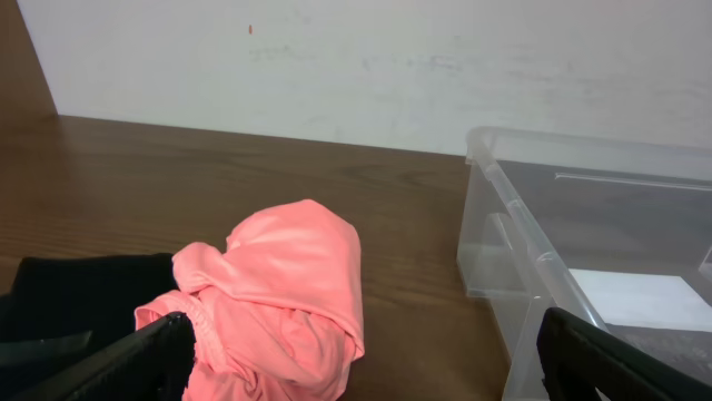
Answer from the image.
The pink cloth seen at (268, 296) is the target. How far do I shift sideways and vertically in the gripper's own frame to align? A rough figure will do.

Left by 6 centimetres, then down by 10 centimetres.

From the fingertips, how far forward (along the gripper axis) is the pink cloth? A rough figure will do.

Approx. 13 centimetres.

